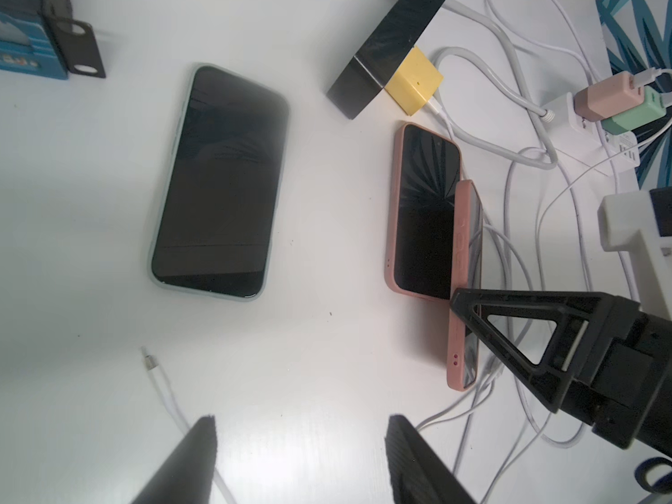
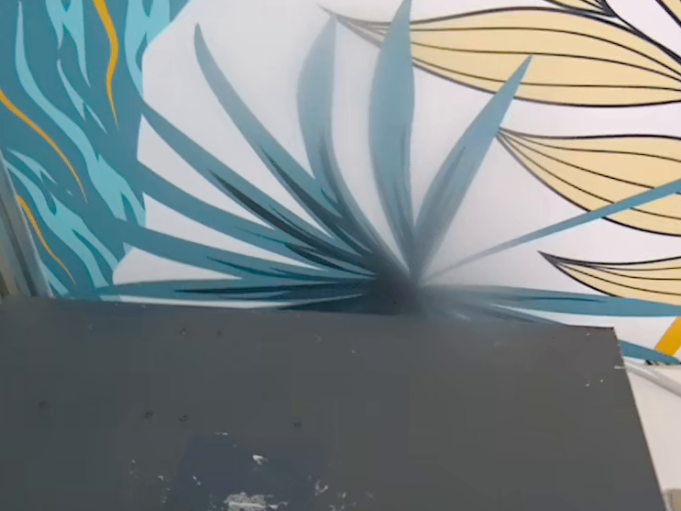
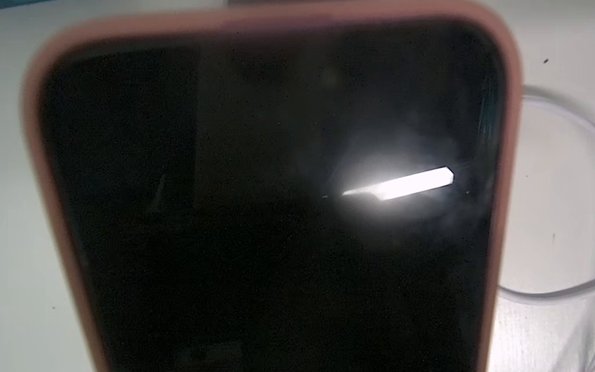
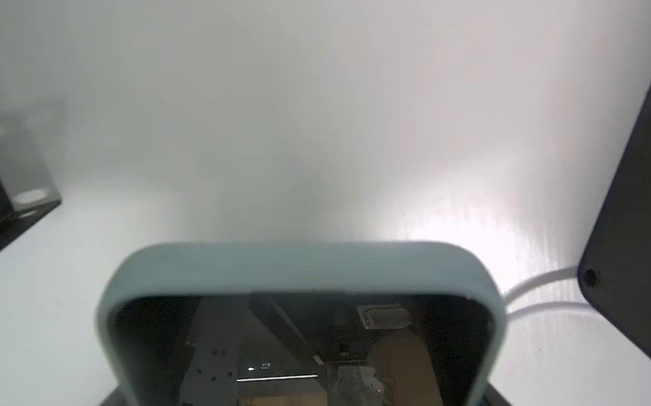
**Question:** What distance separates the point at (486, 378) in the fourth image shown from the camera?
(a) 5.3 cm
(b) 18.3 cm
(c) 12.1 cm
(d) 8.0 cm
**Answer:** (d) 8.0 cm

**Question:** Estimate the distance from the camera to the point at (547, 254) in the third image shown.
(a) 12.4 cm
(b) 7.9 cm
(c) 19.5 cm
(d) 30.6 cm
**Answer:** (c) 19.5 cm

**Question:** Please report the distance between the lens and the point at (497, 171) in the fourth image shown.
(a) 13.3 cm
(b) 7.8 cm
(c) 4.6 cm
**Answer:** (a) 13.3 cm

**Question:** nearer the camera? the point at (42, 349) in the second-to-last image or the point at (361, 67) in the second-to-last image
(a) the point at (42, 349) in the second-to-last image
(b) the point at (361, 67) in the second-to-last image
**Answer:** (b) the point at (361, 67) in the second-to-last image

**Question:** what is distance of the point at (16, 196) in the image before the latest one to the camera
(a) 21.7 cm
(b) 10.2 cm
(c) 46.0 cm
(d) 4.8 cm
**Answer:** (a) 21.7 cm

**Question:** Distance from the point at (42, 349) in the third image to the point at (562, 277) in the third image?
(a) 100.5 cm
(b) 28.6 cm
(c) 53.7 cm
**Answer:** (b) 28.6 cm

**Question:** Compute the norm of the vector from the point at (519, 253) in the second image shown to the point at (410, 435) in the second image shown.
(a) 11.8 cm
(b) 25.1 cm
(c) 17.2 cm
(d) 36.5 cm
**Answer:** (c) 17.2 cm

